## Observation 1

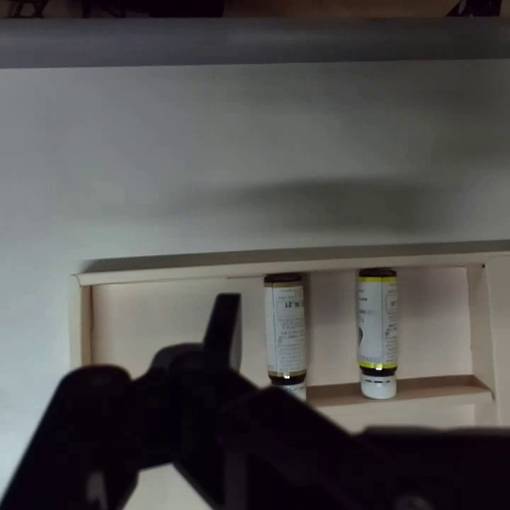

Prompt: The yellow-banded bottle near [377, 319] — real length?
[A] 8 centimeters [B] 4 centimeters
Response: [A]

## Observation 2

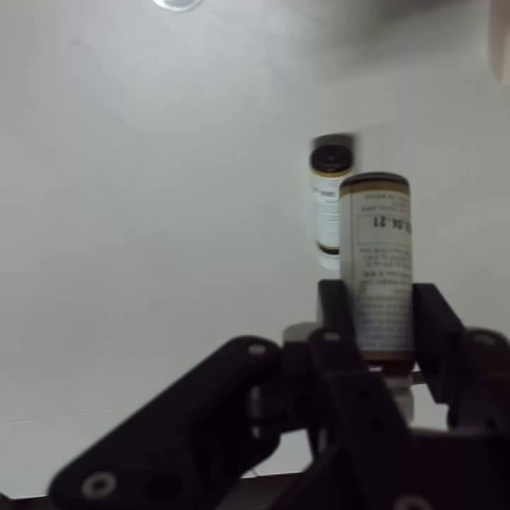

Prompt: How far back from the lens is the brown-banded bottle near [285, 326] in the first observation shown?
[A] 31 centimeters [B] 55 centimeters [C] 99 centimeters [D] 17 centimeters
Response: [A]

